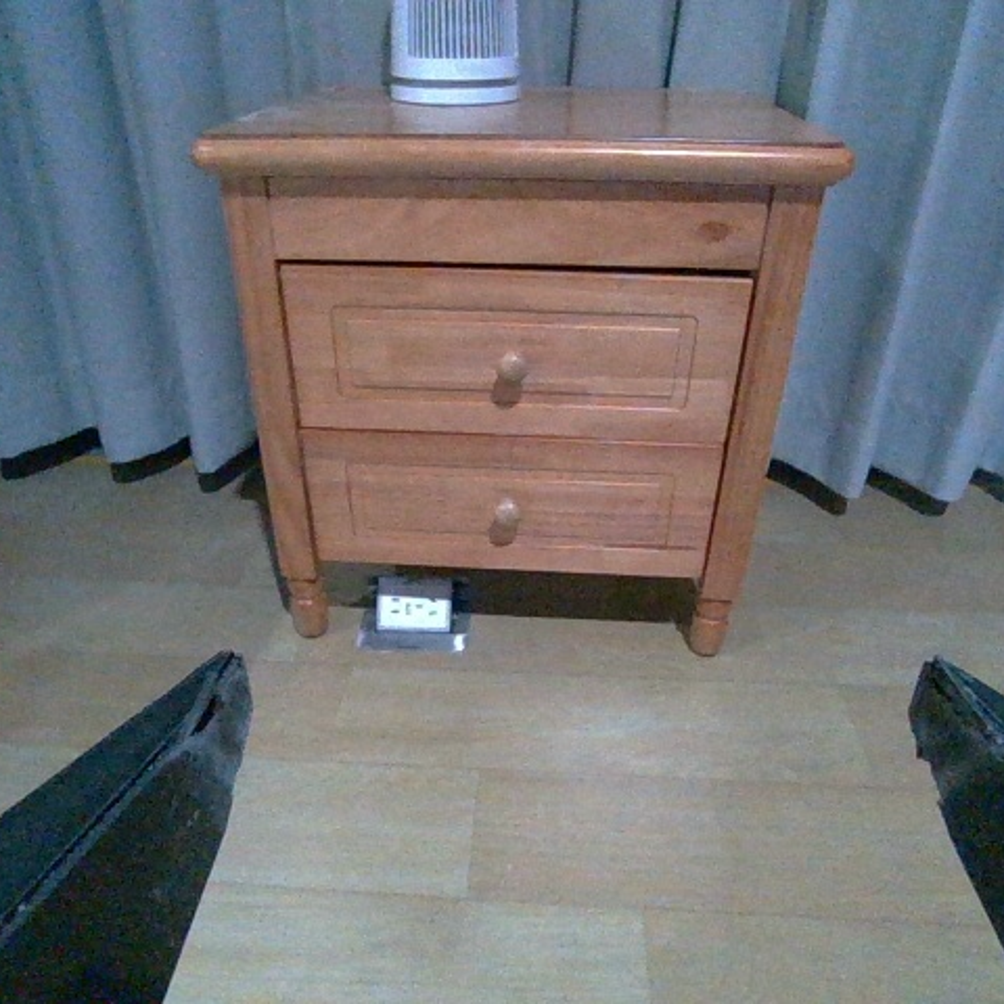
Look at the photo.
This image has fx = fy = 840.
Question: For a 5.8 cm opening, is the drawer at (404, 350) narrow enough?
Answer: no

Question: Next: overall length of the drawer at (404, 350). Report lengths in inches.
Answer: about 13.8 in

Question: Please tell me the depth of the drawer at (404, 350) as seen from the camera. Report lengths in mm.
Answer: about 657 mm

